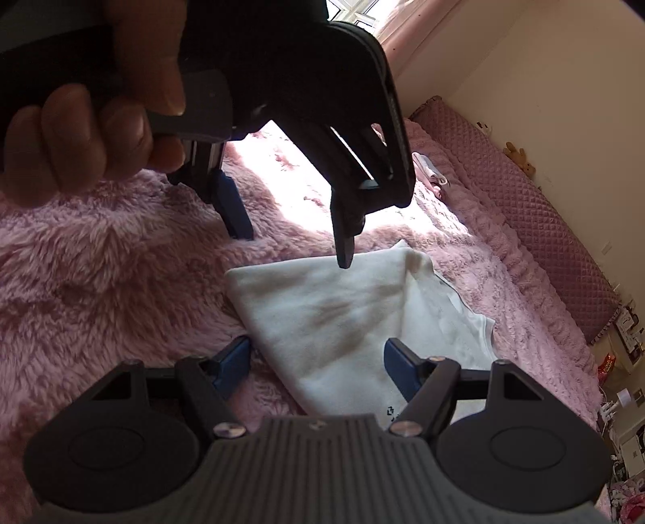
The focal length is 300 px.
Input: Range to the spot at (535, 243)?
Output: 1536 mm
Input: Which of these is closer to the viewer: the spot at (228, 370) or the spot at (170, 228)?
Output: The spot at (228, 370)
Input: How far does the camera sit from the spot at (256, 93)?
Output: 106 mm
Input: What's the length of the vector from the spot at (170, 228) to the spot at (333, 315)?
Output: 109 mm
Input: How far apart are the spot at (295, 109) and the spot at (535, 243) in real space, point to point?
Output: 1981 mm
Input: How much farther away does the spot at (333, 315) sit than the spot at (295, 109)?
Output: 73 mm
